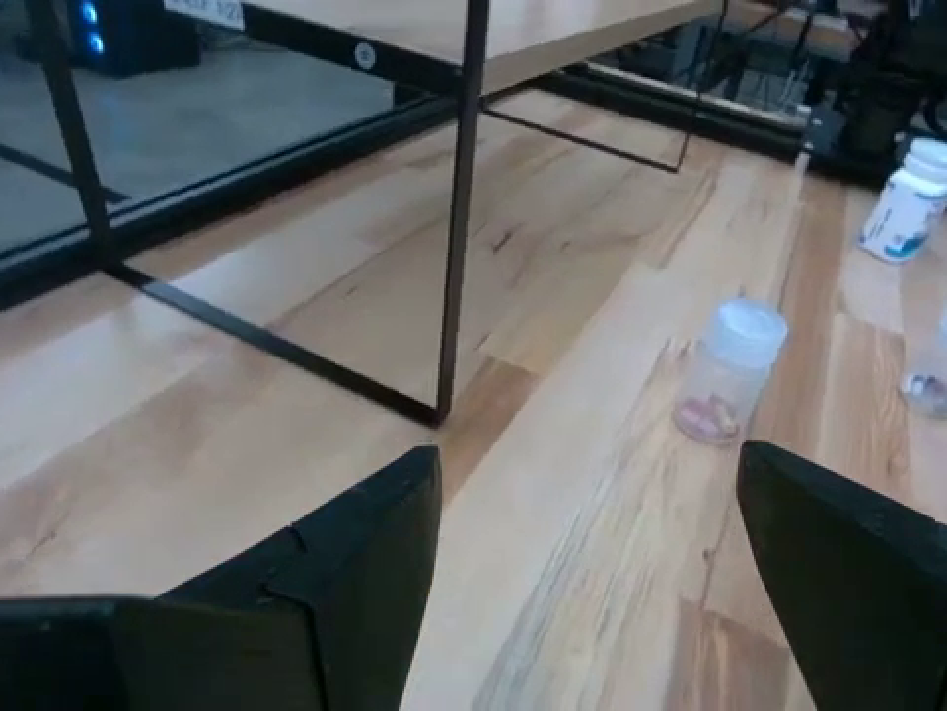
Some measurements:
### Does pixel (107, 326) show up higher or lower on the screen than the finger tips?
higher

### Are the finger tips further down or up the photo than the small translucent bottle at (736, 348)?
down

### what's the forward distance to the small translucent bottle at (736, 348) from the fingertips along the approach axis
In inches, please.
6.3 in

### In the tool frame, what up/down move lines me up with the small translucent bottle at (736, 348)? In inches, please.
down: 1.2 in

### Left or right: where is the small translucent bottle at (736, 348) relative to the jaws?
right

